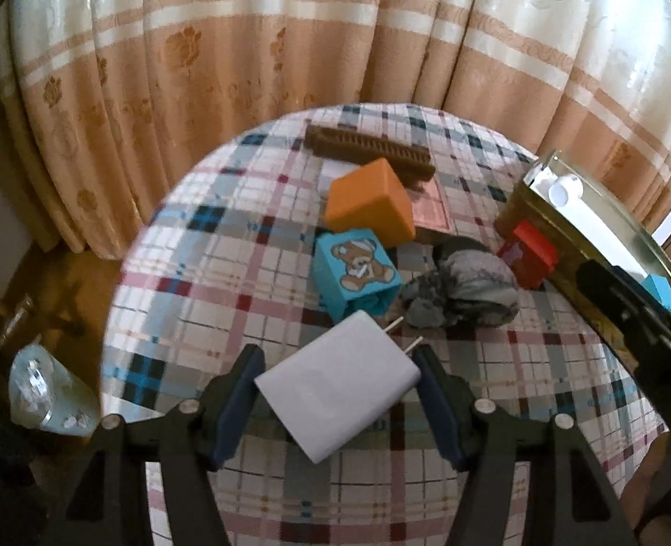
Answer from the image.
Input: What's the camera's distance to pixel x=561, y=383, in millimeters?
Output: Looks like 141 millimeters.
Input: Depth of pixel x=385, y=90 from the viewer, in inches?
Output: Depth: 15.2 inches.
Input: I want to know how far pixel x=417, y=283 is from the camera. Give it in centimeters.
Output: About 14.2 centimeters.
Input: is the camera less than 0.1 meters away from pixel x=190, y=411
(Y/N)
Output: Y
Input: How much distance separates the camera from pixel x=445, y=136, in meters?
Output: Close to 0.308 meters.
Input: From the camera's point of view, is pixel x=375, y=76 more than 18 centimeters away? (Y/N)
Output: Y
